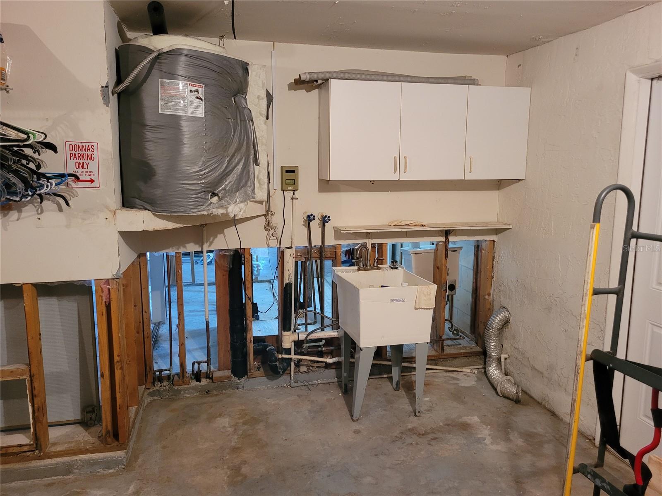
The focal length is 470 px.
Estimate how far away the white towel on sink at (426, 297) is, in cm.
280.1
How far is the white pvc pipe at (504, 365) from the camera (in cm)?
356.8
